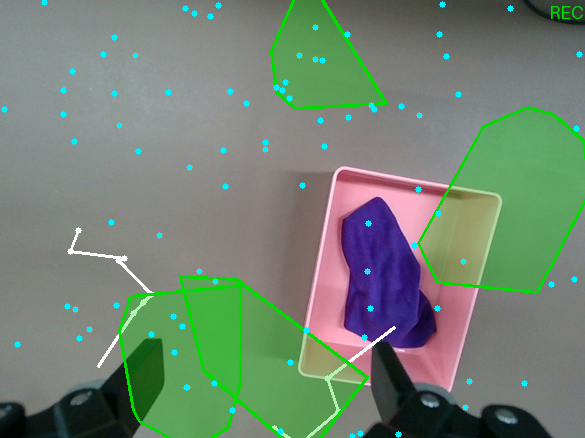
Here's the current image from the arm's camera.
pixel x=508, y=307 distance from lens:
0.62 metres.
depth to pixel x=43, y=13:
0.54 metres.
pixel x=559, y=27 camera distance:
0.55 metres.
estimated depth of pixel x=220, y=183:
0.58 metres.
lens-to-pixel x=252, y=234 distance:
0.60 metres.
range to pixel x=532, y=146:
0.57 metres.
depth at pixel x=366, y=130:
0.57 metres.
